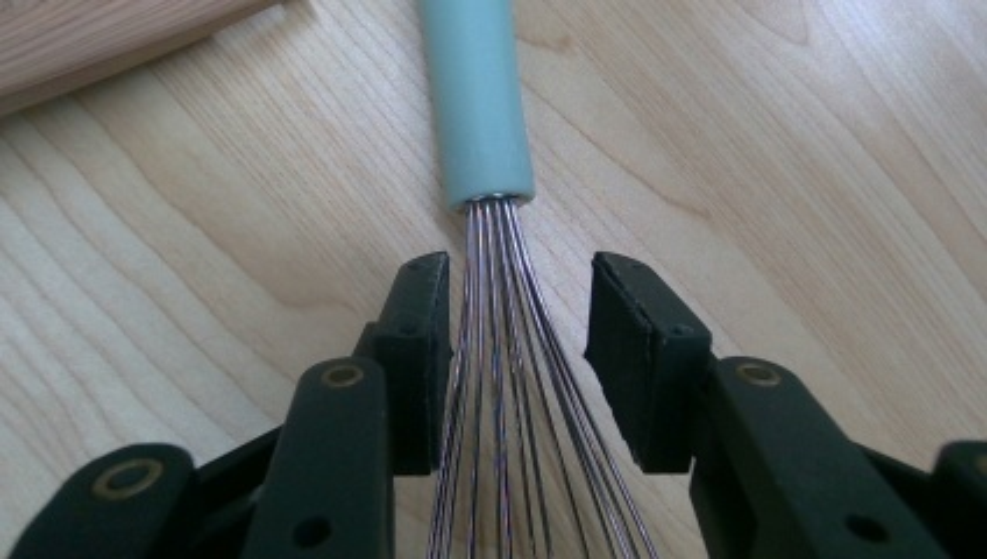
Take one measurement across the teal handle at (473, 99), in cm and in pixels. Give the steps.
Real size: about 2.1 cm
Endpoints: (433, 105), (519, 94)
Size in pixels = sqrt((519 - 433)^2 + (105 - 94)^2) = 87 px
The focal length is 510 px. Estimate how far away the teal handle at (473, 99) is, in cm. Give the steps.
Distance = focal length * real size / size in pixels = 510 * 2.1 / 87 = 12.3 cm
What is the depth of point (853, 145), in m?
0.157
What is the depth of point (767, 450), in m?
0.058
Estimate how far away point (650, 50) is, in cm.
14.9
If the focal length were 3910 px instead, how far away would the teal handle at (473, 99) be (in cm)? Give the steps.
Distance = focal length * real size / size in pixels = 3910 * 2.1 / 87 = 94.4 cm
